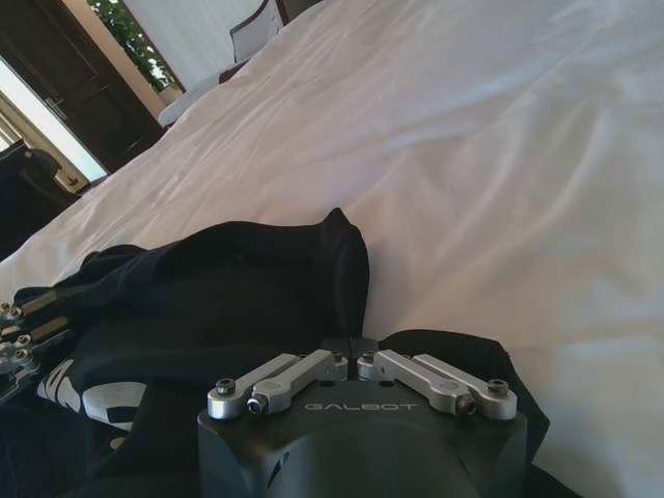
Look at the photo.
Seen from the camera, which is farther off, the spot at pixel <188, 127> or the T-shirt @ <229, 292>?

the spot at pixel <188, 127>

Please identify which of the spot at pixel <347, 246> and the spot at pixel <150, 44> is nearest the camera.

the spot at pixel <347, 246>

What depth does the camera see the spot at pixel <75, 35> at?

approx. 418.1cm

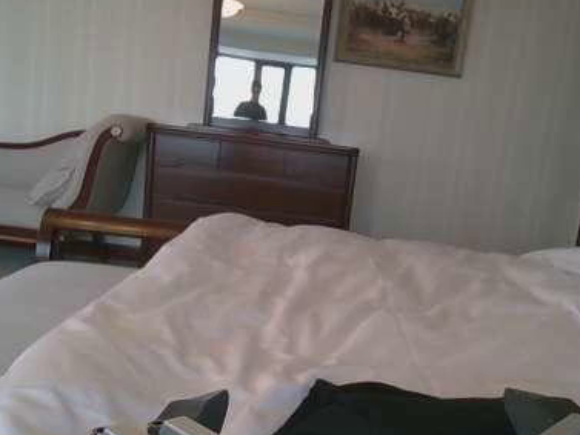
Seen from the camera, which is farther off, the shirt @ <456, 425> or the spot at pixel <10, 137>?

the spot at pixel <10, 137>

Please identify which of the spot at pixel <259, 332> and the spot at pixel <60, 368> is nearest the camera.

the spot at pixel <60, 368>

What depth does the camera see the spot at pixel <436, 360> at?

approx. 80.4cm

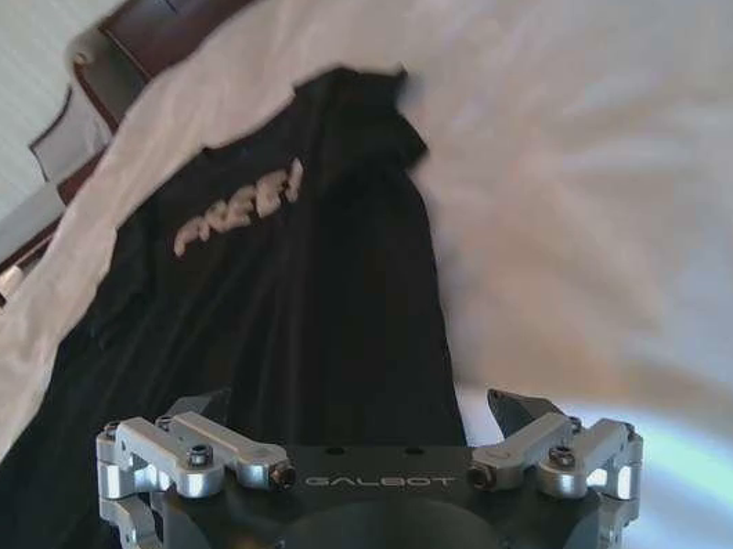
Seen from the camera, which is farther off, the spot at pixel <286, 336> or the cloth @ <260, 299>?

the cloth @ <260, 299>

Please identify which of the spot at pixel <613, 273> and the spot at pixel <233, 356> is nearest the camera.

the spot at pixel <613, 273>

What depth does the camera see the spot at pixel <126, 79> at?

approx. 304.4cm

